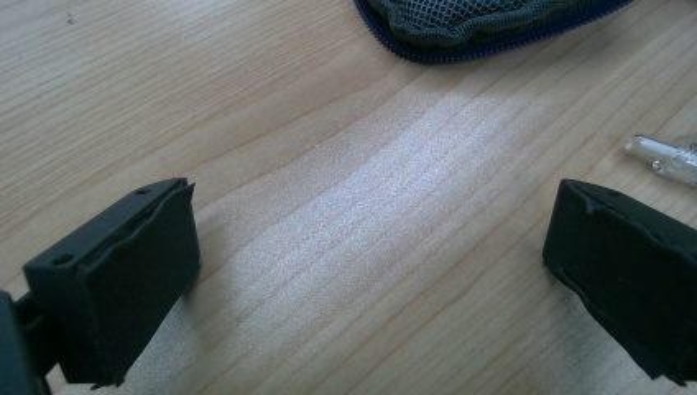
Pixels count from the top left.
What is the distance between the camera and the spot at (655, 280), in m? 0.060 m
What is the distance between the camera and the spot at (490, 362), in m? 0.087 m
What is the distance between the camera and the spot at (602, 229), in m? 0.070 m
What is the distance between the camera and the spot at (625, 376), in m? 0.086 m
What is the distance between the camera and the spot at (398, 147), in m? 0.109 m
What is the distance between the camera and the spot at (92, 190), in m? 0.103 m
